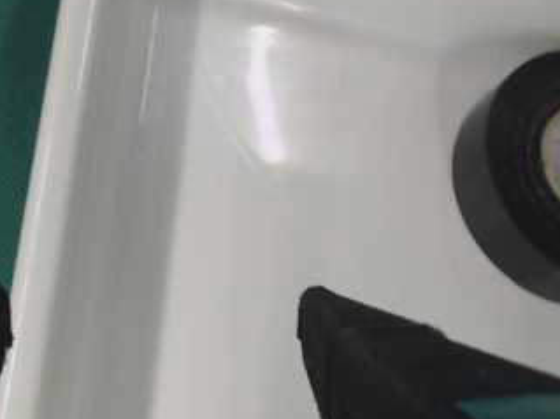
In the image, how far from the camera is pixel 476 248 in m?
0.322

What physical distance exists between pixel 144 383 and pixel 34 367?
2.08 inches

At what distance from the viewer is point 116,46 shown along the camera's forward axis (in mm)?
286

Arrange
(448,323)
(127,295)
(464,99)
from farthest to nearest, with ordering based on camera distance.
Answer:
(464,99), (448,323), (127,295)

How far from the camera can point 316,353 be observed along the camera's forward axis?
0.143 meters

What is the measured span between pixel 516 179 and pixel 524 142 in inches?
0.45

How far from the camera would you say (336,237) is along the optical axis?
0.309 m

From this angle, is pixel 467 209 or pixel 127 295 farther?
pixel 467 209

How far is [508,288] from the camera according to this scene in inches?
12.61

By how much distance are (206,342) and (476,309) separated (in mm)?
78

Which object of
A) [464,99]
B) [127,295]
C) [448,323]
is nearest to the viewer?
[127,295]

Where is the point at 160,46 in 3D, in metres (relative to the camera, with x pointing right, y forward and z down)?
(-0.033, 0.313, -0.045)

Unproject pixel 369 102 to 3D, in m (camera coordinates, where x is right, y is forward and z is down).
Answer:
(0.025, 0.328, -0.030)

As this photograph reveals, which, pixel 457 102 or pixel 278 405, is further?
pixel 457 102

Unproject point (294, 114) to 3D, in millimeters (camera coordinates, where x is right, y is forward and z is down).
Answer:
(4, 319, -26)

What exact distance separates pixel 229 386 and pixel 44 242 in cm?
7.0

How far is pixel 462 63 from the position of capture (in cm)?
34.1

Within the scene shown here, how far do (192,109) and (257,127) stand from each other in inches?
0.73

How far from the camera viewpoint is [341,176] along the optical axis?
316 mm

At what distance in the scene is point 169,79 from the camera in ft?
1.017

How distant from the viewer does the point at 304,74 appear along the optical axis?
324 millimetres

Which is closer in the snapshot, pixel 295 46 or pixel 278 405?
pixel 278 405

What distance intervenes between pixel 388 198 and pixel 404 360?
0.205 m
